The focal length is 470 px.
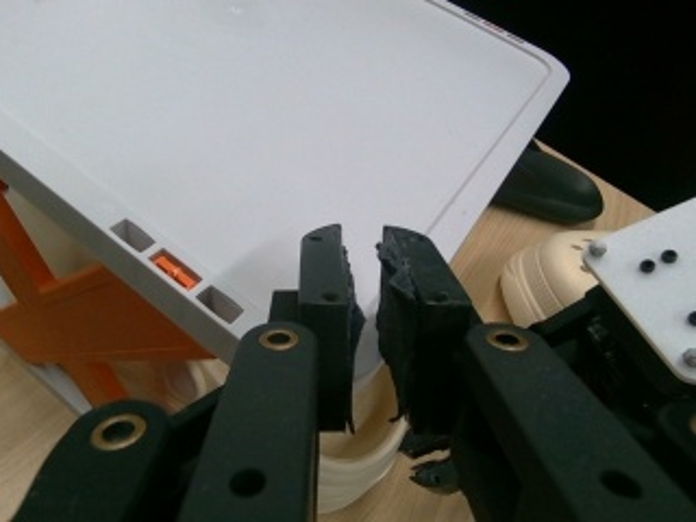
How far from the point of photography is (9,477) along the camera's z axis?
0.676 feet

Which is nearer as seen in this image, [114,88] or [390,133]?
[114,88]

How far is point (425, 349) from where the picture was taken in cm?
7.7

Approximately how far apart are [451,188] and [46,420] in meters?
0.222

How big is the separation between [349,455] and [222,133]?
140 mm

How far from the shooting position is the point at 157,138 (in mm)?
124

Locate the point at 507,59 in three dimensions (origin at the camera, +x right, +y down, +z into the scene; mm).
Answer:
(79, -101, 241)

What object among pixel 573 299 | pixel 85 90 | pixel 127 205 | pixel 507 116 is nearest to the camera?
pixel 127 205

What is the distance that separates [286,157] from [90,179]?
0.176 ft

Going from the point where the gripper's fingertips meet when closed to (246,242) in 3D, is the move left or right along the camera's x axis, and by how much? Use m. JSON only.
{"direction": "left", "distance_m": 0.025}

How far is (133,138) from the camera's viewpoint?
12.0 cm

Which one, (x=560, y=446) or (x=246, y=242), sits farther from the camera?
(x=246, y=242)

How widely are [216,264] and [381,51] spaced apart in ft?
0.496

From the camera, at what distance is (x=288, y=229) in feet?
0.372

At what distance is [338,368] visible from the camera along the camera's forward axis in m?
0.077

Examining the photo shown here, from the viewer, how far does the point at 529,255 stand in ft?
1.187

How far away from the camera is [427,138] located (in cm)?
17.3

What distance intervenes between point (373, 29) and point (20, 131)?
161mm

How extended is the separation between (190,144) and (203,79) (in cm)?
4.3

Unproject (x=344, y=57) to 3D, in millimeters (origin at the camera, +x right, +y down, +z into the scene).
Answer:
(-2, -84, 195)

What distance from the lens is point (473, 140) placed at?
0.181m

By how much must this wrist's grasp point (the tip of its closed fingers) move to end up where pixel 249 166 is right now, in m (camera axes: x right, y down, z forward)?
(-0.029, -0.028, 0.017)

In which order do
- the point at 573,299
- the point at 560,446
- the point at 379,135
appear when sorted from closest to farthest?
the point at 560,446
the point at 379,135
the point at 573,299

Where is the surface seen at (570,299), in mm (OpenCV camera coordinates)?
(145, 25, 319)

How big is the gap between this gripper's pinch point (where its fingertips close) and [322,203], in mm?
25

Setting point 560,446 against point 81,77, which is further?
point 81,77

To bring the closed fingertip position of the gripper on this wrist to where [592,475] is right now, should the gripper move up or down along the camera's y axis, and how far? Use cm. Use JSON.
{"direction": "down", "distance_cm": 2.0}
